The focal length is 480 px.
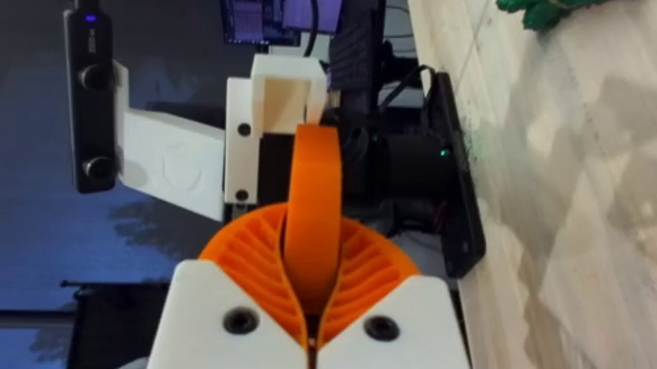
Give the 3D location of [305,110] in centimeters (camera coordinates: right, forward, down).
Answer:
(-1.2, 24.0, -3.7)

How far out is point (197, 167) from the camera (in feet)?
1.018

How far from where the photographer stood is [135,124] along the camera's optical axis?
0.303 meters

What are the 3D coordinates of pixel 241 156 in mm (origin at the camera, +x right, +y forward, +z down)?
(-50, 273, -16)

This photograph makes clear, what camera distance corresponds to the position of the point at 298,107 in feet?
0.788

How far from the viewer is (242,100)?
26.4cm

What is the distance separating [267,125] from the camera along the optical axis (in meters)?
0.246

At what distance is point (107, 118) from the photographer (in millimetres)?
289

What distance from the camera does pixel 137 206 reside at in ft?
5.760

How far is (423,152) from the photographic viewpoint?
440 millimetres

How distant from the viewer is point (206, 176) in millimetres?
310
